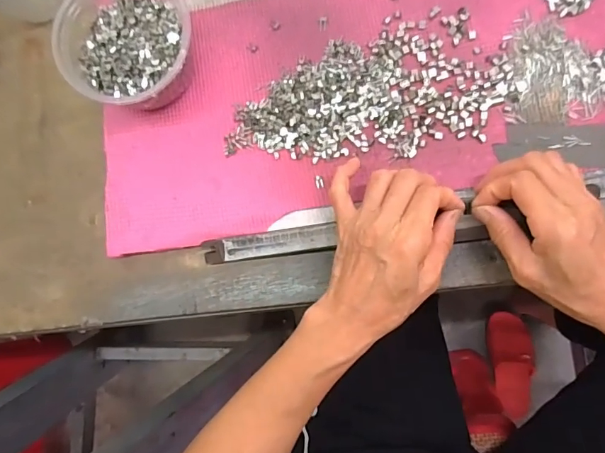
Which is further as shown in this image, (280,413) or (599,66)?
(599,66)

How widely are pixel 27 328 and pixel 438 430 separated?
0.478 metres

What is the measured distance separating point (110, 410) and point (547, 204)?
1.108 m

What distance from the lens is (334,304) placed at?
1.048 feet

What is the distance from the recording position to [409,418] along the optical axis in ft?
1.814

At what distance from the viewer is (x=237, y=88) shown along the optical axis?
405 millimetres

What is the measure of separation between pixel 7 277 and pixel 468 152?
429 millimetres

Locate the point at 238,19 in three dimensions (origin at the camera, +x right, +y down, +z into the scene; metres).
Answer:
(-0.058, -0.187, 0.418)

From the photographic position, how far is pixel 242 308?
1.234 ft

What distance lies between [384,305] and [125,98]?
0.869ft

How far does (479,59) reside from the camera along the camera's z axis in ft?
1.218

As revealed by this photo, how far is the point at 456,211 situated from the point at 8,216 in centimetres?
40.8

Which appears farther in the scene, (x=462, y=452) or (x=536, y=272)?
(x=462, y=452)

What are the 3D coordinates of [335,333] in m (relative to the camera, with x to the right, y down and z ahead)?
(0.024, 0.078, 0.314)

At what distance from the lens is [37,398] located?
76.0 cm

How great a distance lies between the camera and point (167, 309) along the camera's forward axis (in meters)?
0.389

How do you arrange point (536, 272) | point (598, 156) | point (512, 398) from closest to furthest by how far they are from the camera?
point (536, 272) → point (598, 156) → point (512, 398)

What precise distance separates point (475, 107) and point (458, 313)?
0.749m

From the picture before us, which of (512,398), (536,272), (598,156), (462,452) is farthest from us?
(512,398)

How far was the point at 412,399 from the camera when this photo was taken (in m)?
0.560

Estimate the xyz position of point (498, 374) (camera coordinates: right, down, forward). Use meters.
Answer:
(0.436, 0.329, 0.944)

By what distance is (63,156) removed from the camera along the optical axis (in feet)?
1.435

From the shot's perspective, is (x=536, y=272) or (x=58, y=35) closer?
(x=536, y=272)
